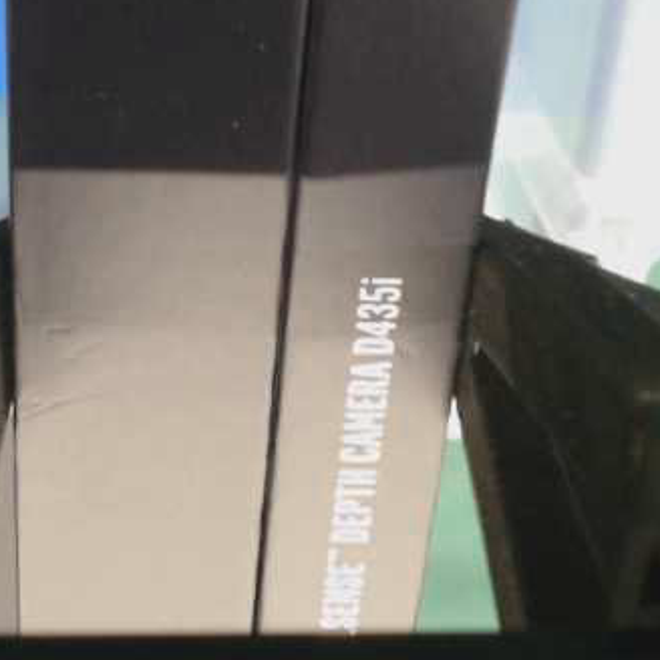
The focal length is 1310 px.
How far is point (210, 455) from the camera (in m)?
0.144
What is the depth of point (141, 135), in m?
0.127
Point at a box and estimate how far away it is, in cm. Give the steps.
Position in the image: (268, 61)
Endpoints: (11, 166), (487, 166)
Size in the image = 487 - 11 = 476 px
Real size: about 4.7 cm
Distance from the camera = focal length * real size / size in the image = 1310 * 4.7 / 476 = 12.9 cm
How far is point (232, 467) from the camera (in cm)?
14.5
